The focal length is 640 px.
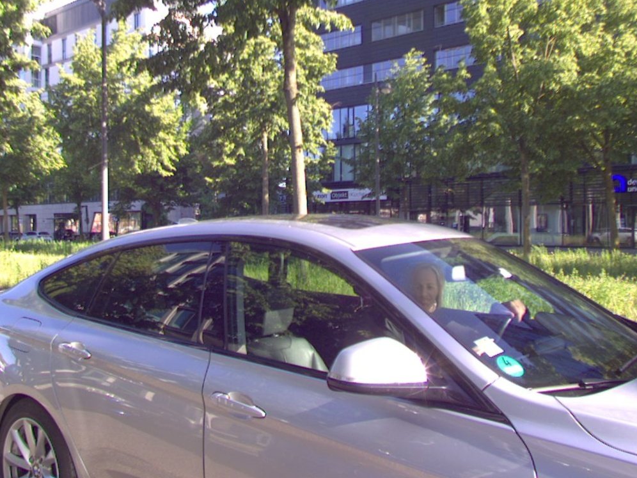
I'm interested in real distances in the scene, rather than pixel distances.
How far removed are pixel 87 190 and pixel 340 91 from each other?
71.8 ft

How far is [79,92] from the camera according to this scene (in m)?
30.4

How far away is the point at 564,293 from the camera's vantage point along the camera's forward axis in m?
2.93

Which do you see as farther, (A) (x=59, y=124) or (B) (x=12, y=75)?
(A) (x=59, y=124)

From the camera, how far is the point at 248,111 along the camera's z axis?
23.6 meters

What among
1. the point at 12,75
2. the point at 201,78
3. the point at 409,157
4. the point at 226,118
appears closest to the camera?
the point at 201,78

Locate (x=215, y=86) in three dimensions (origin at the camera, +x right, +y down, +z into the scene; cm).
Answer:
(-198, -282, 1192)

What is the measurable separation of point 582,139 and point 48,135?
2848 cm

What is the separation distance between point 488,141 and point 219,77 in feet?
35.5

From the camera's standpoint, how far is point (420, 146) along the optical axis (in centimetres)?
3277

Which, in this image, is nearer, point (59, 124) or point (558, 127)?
point (558, 127)

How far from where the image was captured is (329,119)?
89.4 ft

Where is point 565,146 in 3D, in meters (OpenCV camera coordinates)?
(10.85, -4.04, 29.72)

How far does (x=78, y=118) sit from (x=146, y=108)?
129 inches

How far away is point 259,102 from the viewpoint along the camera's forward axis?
24058 millimetres

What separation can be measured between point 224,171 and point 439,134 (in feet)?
40.8

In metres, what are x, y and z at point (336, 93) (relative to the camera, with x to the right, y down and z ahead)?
(1.34, -11.56, 52.32)

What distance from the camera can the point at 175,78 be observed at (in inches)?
449

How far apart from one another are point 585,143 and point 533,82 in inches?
561

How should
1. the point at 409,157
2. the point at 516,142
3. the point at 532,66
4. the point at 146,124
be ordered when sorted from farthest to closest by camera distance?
the point at 409,157, the point at 146,124, the point at 516,142, the point at 532,66

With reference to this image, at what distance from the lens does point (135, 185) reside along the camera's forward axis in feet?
145

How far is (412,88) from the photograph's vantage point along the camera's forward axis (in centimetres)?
3481
